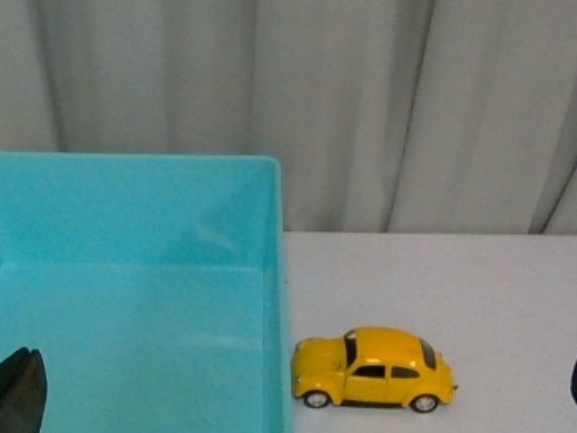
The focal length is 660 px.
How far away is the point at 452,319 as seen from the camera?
0.515m

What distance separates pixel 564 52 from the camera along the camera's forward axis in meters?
0.513

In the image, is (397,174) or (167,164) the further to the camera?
(397,174)

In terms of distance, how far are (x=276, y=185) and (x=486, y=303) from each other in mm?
199

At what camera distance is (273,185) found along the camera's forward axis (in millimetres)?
485

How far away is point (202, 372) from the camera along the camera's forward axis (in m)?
0.443

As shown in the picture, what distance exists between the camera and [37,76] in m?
0.495

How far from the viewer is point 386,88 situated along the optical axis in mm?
532

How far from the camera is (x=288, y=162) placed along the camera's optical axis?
56.6 cm

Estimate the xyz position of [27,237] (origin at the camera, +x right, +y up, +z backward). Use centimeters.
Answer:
(-21.3, -1.7, -52.3)

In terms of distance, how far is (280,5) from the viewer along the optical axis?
1.586ft

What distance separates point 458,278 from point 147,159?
27.5cm

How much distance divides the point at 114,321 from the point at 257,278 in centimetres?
12.0

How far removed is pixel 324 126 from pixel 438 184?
0.381ft

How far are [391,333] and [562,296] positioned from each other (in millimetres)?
195

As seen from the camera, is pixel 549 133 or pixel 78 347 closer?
pixel 78 347

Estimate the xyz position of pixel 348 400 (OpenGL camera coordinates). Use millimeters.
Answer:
(38, -119, -429)

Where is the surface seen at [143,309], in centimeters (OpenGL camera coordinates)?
(-11.1, -7.1, -49.6)

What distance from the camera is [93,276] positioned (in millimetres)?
527

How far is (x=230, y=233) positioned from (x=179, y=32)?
0.162 m
